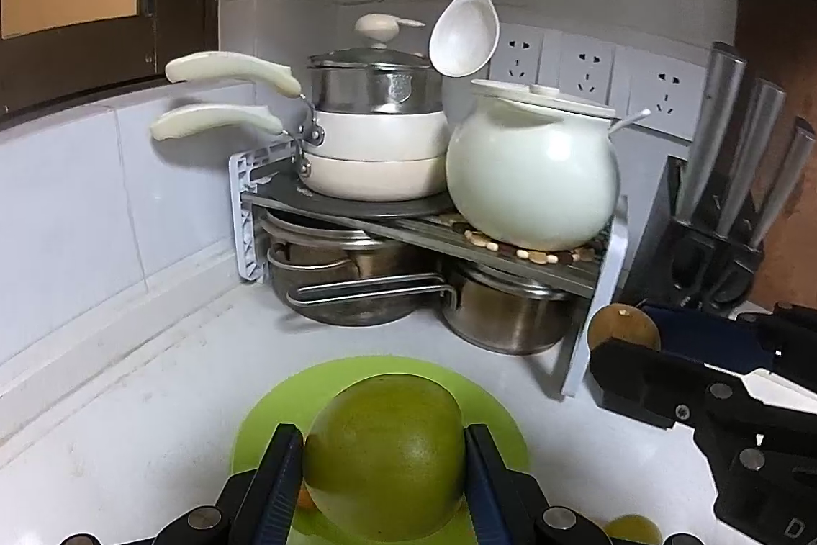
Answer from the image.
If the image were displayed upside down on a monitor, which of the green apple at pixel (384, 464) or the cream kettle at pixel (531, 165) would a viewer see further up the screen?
The green apple.
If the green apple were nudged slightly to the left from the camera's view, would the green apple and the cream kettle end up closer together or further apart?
Further apart.
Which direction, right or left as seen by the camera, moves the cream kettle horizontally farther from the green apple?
Right.
